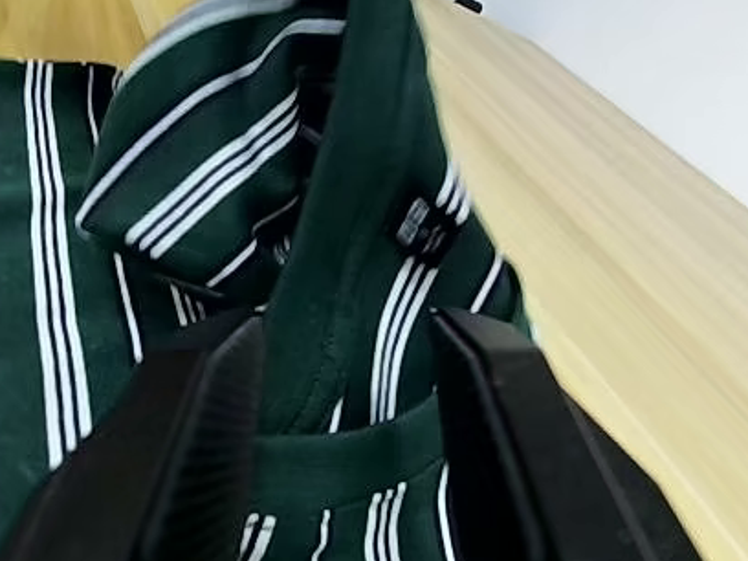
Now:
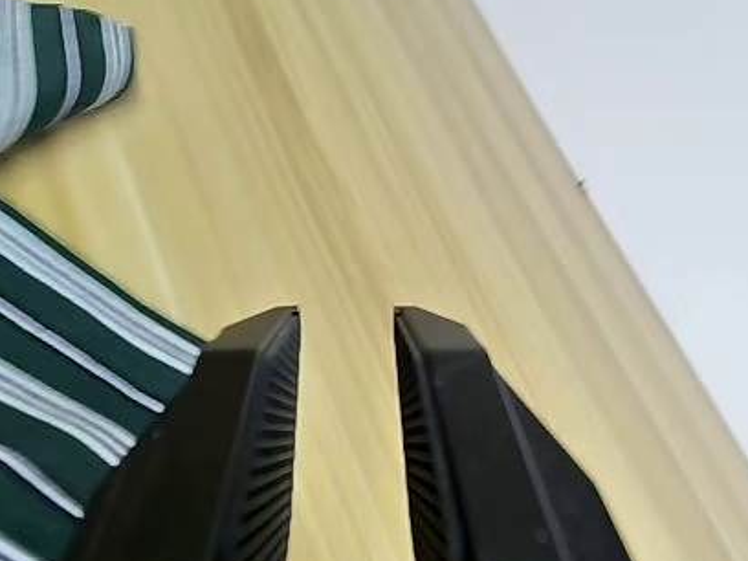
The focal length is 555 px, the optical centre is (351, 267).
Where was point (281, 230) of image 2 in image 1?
[688, 385]
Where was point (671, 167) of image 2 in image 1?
out of view
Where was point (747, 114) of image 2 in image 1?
out of view
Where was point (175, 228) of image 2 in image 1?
[632, 394]
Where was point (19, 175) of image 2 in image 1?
hidden
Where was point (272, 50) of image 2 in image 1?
[588, 234]
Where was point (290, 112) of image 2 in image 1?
[628, 281]
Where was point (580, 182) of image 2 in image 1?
out of view
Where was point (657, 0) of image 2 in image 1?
out of view
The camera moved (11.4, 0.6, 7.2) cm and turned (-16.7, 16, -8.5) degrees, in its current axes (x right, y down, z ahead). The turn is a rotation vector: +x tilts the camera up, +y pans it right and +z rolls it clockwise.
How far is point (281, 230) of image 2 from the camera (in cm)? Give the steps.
Match in image 1: (688, 385)
Lens distortion: small
Corrected for the turn = (688, 385) rotated by (16.7, -16, 8.5) degrees = (490, 248)
Parallax in x = 490 - 281 = 209 px
Pixels from centre = 490 - 351 = 139 px
Depth = (focal length · move right - pixels from centre · move ahead) / parallax = (555 · 11.4 - 139 · 7.2) / 209 = (6327 - 1000.8) / 209 = 5326.2 / 209 = 25.5 cm
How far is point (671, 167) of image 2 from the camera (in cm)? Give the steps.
Match in image 1: out of view, so can't triangulate
Estimated depth ≈ 67.8 cm
